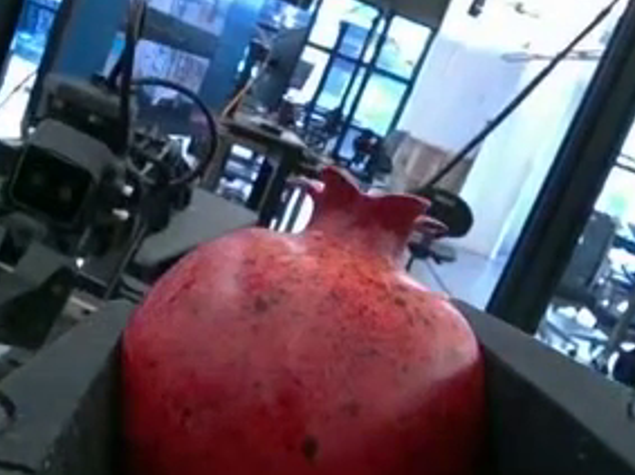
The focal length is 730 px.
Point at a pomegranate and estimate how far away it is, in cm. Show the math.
Location: (301, 382)
Endpoints: (124, 383), (481, 383)
Apparent size = 481 - 124 = 357 px
Real size ≈ 4.1 cm
Distance = focal length · real size / apparent size = 730 · 4.1 / 357 = 8.4 cm
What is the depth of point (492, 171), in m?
5.543
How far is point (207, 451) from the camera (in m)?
0.076
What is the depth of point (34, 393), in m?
0.075
